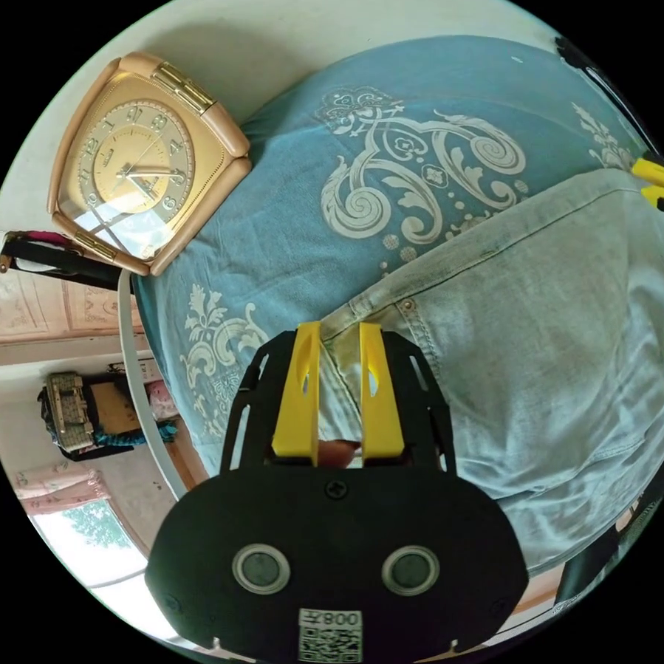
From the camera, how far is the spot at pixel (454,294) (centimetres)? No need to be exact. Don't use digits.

Eighteen centimetres.

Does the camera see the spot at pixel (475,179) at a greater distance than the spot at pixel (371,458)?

Yes.

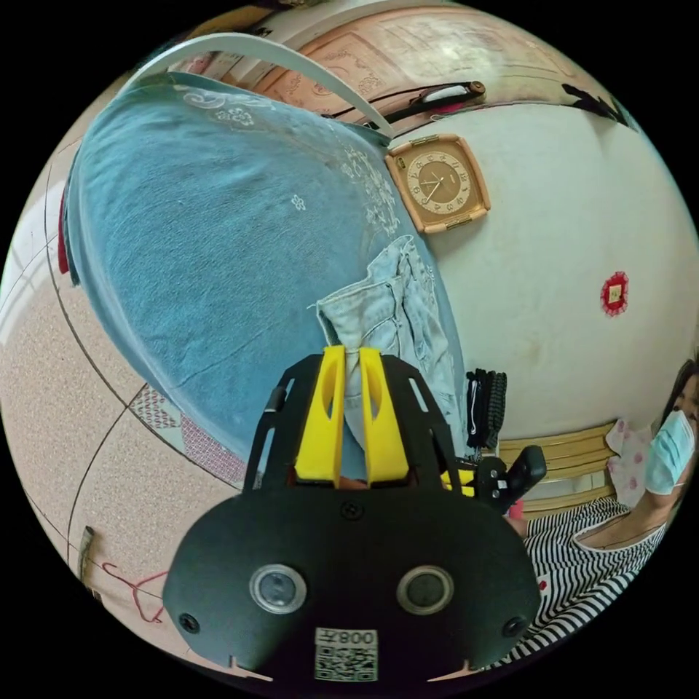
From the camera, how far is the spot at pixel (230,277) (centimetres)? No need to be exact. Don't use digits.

Fourteen centimetres.

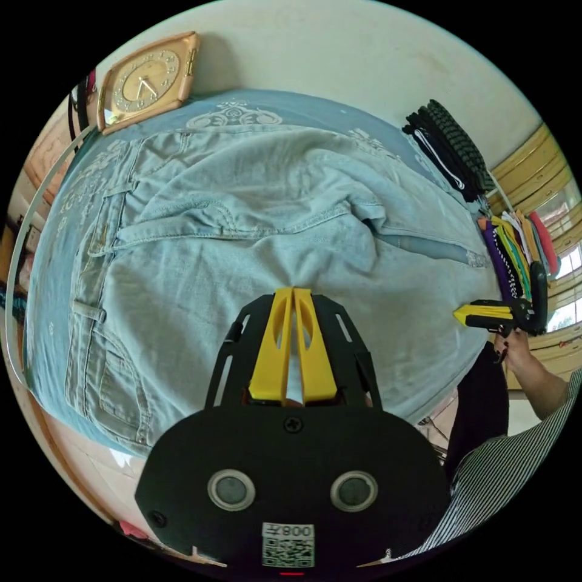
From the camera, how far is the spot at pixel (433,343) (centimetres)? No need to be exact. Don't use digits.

Twenty-two centimetres.

